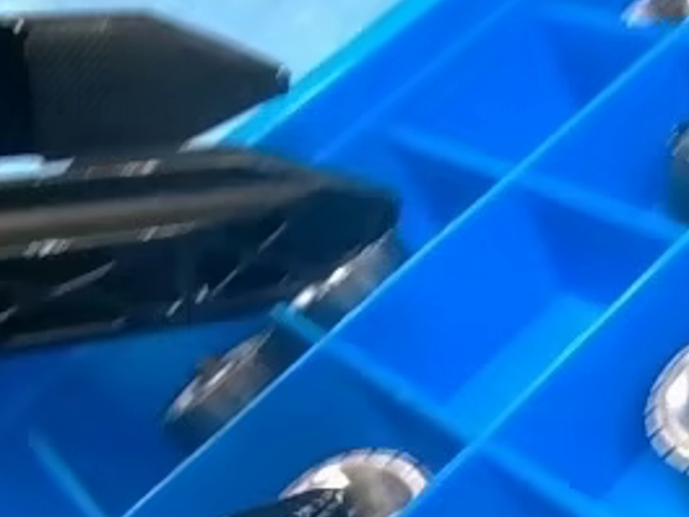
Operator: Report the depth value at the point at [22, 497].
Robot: Around 0.229 metres
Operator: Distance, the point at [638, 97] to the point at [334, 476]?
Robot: Around 0.117 metres
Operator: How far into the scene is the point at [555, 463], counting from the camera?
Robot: Around 0.195 metres
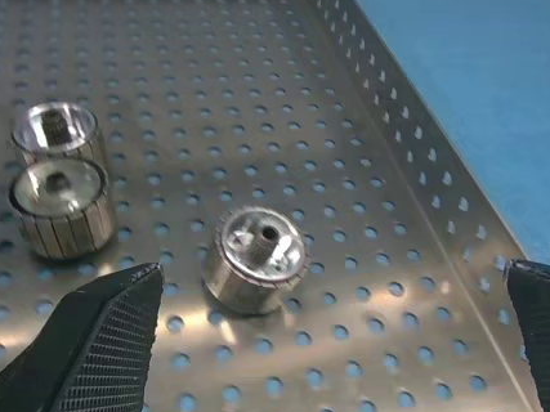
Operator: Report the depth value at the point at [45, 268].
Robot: Around 0.235 metres
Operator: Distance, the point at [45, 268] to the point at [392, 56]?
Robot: Around 0.235 metres
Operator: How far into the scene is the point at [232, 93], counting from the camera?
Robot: Around 0.353 metres
